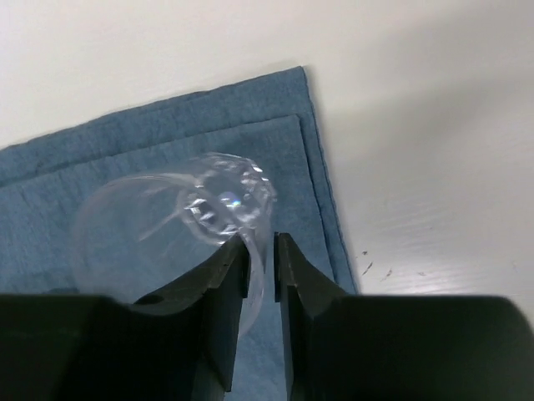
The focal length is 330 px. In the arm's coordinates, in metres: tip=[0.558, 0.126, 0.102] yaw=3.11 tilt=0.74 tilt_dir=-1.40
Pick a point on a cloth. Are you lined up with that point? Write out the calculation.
Cloth: at (259, 119)
Going straight down, the gripper lands at: (285, 212)
Offset right in the image ≈ -0.017 m
Offset up in the image ≈ 0.060 m
Image right, in the arm's axes = (cos(yaw), sin(yaw)) = (cos(3.11), sin(3.11)) = (-1.000, 0.032)
Image up, in the arm's axes = (-sin(yaw), cos(yaw)) = (-0.032, -1.000)
Move = offset right × image right + offset up × image up = -0.017 × (-1.000, 0.032) + 0.060 × (-0.032, -1.000) = (0.015, -0.061) m
Goal = tip + move = (0.558, 0.126) + (0.015, -0.061) = (0.573, 0.065) m
Distance to move = √(0.015² + (-0.061)²) = 0.063 m
Lined up (within 0.02 m)? 0.063 ≥ 0.02, so no
